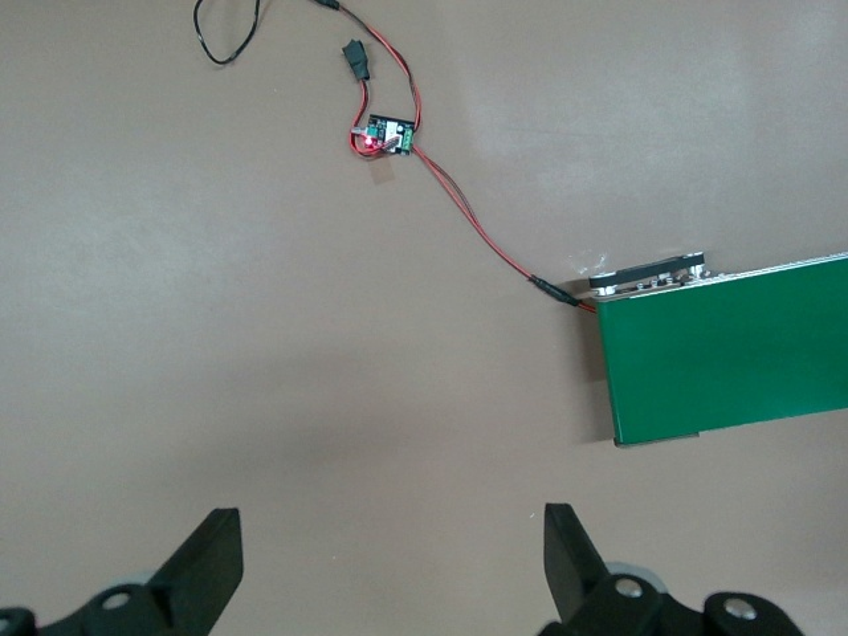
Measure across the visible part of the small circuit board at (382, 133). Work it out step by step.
True size ≈ 4.9 cm
Edges: (366, 130), (411, 139)
Apparent size = √((411 - 366)² + (139 - 130)²) = 46 px
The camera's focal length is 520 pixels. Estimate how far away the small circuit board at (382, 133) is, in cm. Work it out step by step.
Depth = focal length × true size / apparent size = 520 × 4.9 / 46 = 55.4 cm
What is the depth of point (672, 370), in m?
0.504
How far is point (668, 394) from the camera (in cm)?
50.8
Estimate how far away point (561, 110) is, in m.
0.537
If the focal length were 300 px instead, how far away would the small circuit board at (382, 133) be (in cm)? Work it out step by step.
Depth = focal length × true size / apparent size = 300 × 4.9 / 46 = 32.0 cm
